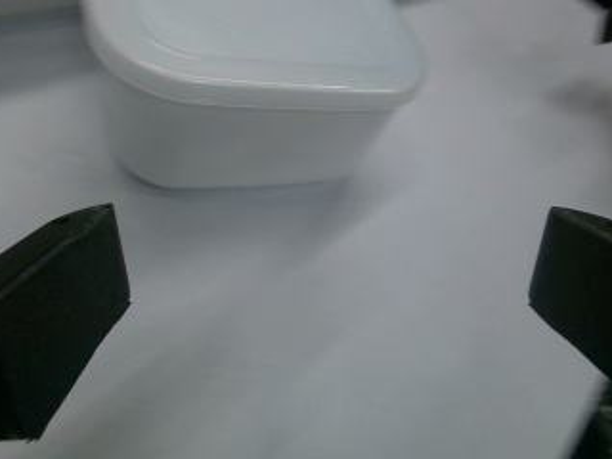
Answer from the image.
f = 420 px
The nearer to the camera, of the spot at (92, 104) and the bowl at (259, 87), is the bowl at (259, 87).
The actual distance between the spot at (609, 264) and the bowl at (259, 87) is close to 11cm.
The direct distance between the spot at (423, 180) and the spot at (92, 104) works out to 17cm.
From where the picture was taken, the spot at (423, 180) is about 24cm away.
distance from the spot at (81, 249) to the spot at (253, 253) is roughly 10cm
